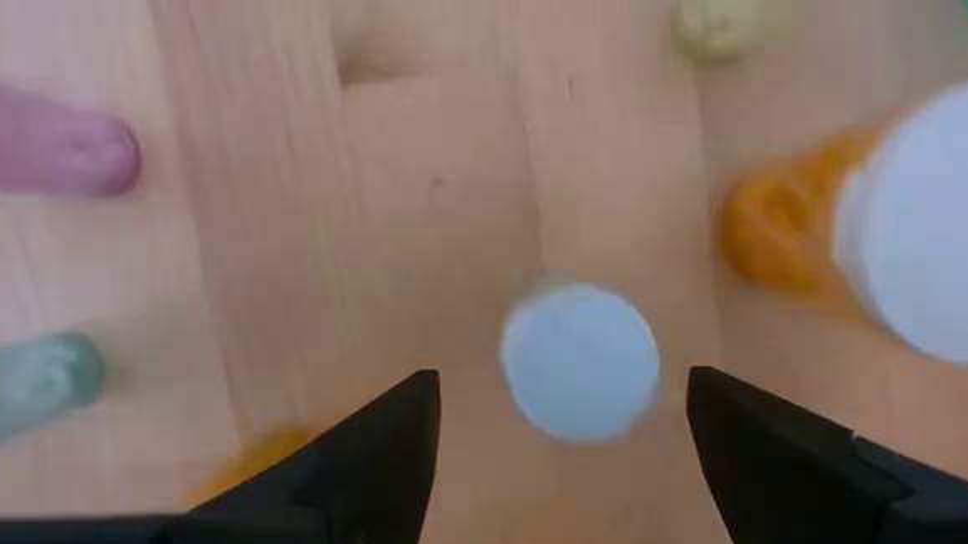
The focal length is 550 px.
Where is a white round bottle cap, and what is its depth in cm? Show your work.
Position in the image: (577, 363)
Edges: (500, 348), (659, 375)
Span in pixels = √((659 − 500)² + (375 − 348)²) = 161 px
True span ≈ 2.6 cm
Distance = focal length × true span ÷ span in pixels = 550 × 2.6 ÷ 161 = 8.9 cm
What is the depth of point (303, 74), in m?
0.141
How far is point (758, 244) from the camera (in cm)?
13.1
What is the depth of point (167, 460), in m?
0.153
